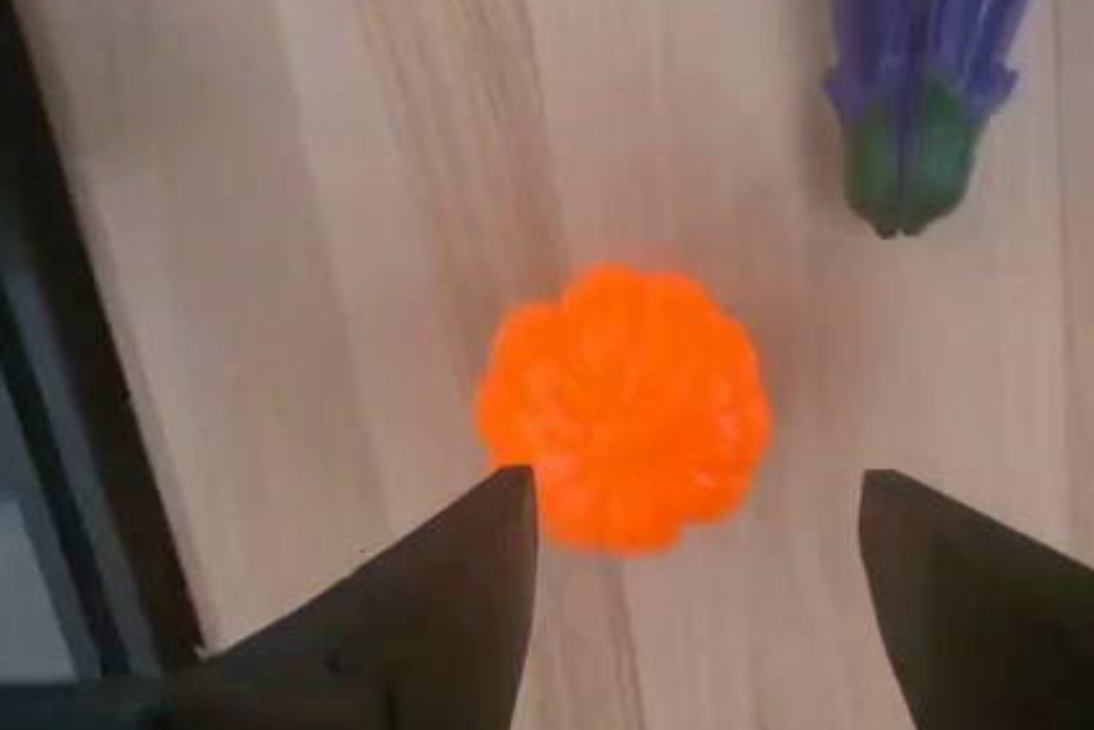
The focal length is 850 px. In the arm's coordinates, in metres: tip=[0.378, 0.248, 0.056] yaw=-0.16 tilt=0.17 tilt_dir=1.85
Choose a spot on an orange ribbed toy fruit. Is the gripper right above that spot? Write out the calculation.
Orange ribbed toy fruit: pixel (623, 402)
Spot straight below the gripper: (710, 450)
Error right in the image ~ -0.014 m
Error up in the image ~ 0.008 m
Image right, in the arm's axes = (cos(yaw), sin(yaw)) = (cos(-0.16), sin(-0.16)) = (0.987, -0.159)
Image up, in the arm's axes = (-sin(yaw), cos(yaw)) = (0.159, 0.987)
Move = error right * image right + error up * image up = -0.014 * (0.987, -0.159) + 0.008 * (0.159, 0.987) = (-0.013, 0.010) m
Target = tip + move = (0.378, 0.248) + (-0.013, 0.010) = (0.365, 0.258) m
Length of the move = sqrt((-0.013)**2 + 0.010**2) = 0.016 m
Lined up (within 0.02 m)? 0.016 < 0.02, so yes
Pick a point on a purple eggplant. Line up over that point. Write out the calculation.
Purple eggplant: pixel (933, 37)
Spot straight below the gripper: (710, 450)
Error right in the image ~ 0.032 m
Error up in the image ~ 0.064 m
Image right, in the arm's axes = (cos(yaw), sin(yaw)) = (cos(-0.16), sin(-0.16)) = (0.987, -0.159)
Image up, in the arm's axes = (-sin(yaw), cos(yaw)) = (0.159, 0.987)
Move = error right * image right + error up * image up = 0.032 * (0.987, -0.159) + 0.064 * (0.159, 0.987) = (0.042, 0.058) m
Target = tip + move = (0.378, 0.248) + (0.042, 0.058) = (0.420, 0.306) m
Length of the move = sqrt(0.042**2 + 0.058**2) = 0.072 m
Lined up to begin with (within 0.02 m)? 0.072 >= 0.02, so no
